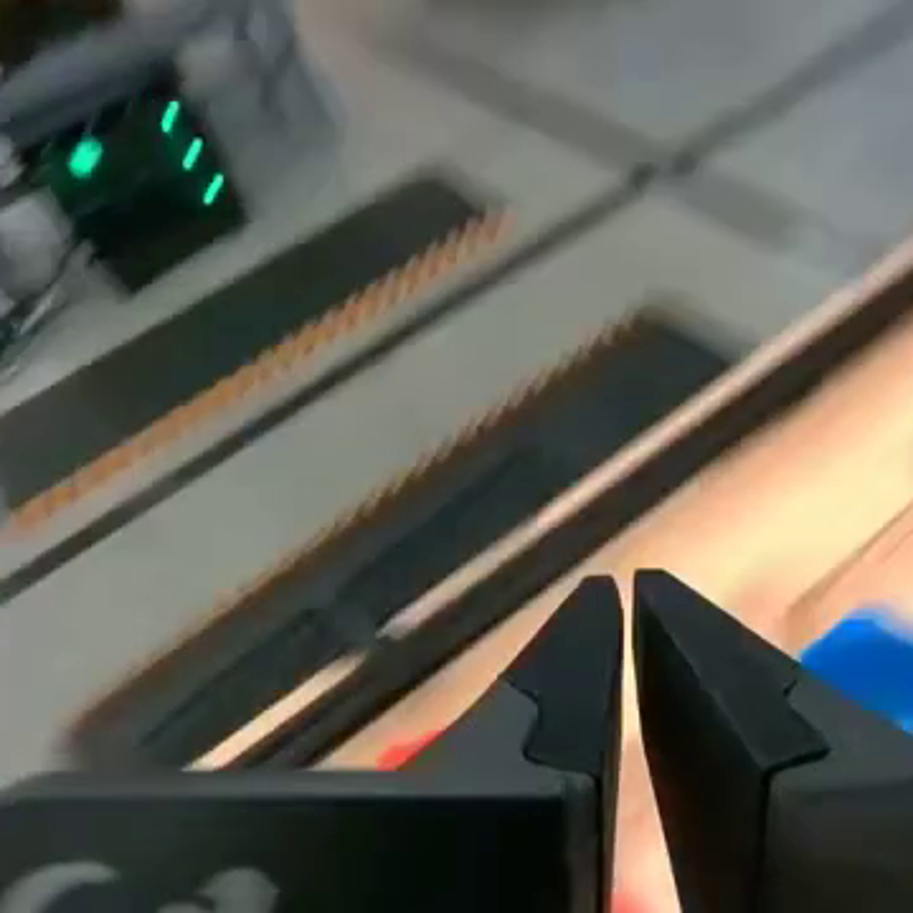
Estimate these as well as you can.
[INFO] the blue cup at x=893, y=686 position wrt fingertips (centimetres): right by 14.0, down by 15.5, forward by 20.4
